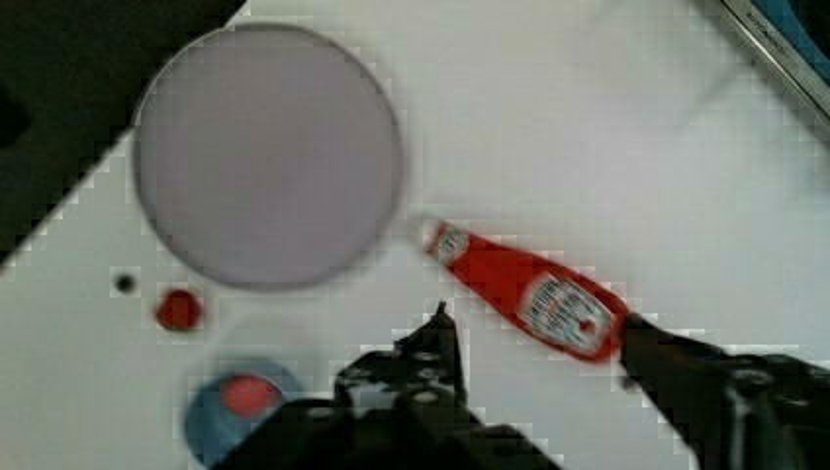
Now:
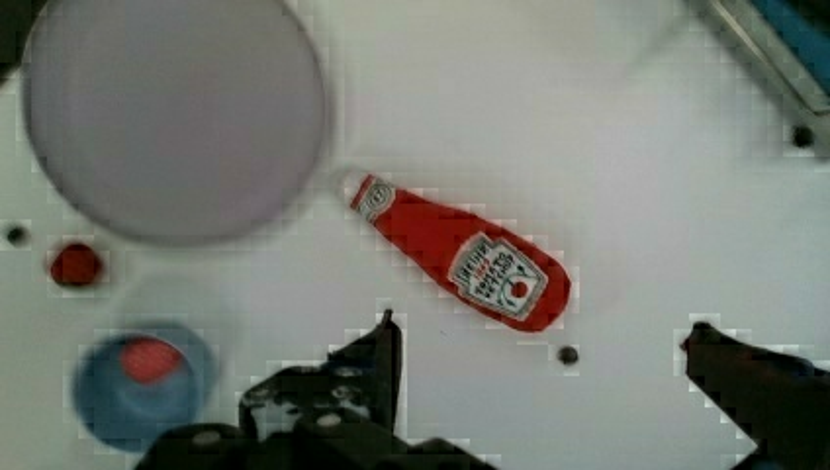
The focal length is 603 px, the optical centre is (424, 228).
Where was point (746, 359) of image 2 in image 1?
on the gripper
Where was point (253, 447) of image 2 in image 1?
on the gripper
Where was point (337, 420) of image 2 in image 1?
on the gripper
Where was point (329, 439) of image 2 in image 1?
on the gripper
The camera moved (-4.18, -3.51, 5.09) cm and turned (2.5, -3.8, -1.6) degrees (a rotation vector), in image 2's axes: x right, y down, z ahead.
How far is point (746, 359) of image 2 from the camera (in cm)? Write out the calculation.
Same point in image 1: it moves with the camera, so can't triangulate
Depth ≈ 14.4 cm
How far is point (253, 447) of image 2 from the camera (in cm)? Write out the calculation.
Same point in image 1: it moves with the camera, so can't triangulate
Depth ≈ 10.0 cm
